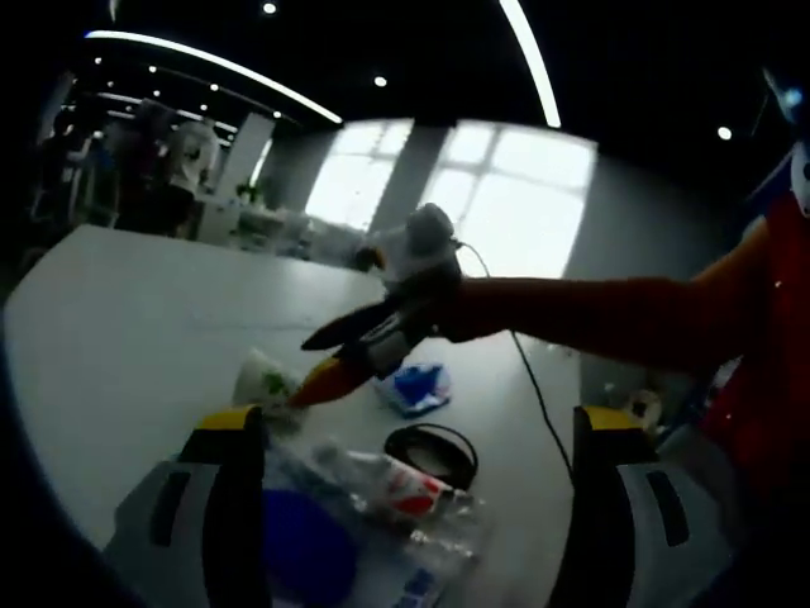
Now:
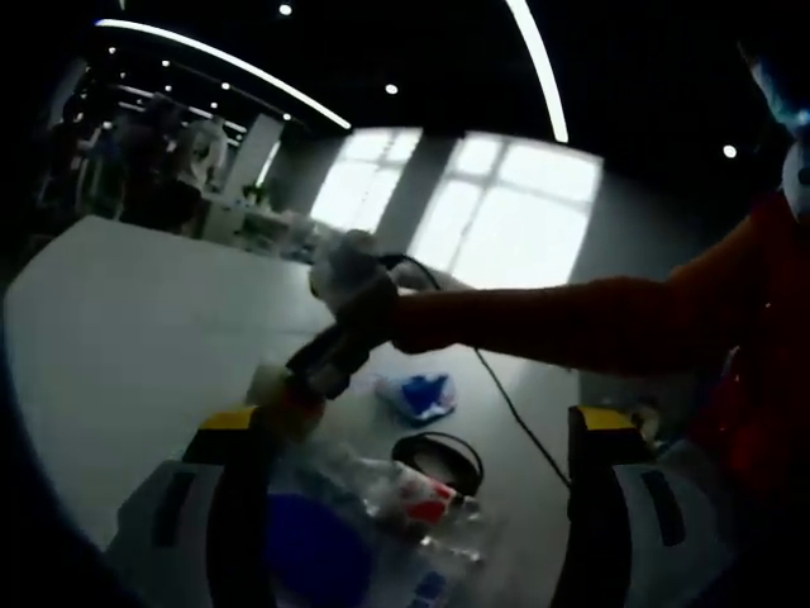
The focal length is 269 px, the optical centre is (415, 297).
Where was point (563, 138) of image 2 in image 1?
[556, 124]
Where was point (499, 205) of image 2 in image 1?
[493, 193]
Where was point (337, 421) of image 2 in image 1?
[327, 414]
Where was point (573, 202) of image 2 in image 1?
[569, 187]
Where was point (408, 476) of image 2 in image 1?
[395, 470]
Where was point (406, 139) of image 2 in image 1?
[398, 131]
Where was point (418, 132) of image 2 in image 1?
[409, 123]
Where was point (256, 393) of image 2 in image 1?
[241, 391]
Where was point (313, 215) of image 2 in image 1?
[307, 211]
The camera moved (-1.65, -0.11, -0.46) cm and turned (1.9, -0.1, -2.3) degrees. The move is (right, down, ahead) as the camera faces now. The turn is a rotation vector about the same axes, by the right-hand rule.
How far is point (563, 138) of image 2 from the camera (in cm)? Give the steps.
In image 1: (556, 124)
Lens distortion: too large to triangulate
Estimated depth ≈ 188.4 cm
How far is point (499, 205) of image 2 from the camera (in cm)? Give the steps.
In image 1: (493, 193)
Lens distortion: too large to triangulate
Estimated depth ≈ 254.2 cm
